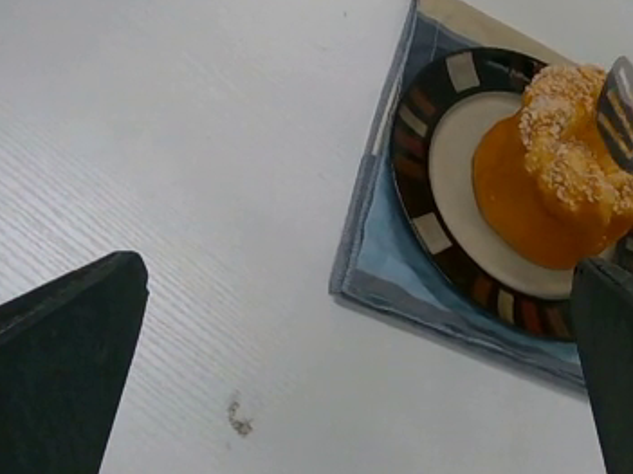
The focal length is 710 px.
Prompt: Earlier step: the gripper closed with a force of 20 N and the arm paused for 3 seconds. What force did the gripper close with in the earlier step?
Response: 20 N

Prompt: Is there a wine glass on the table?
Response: No, there isn't.

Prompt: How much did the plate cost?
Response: The photo can't tell me what the plate cost.

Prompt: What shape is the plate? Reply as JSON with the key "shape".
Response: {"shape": "round"}

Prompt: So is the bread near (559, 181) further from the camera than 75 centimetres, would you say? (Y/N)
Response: N

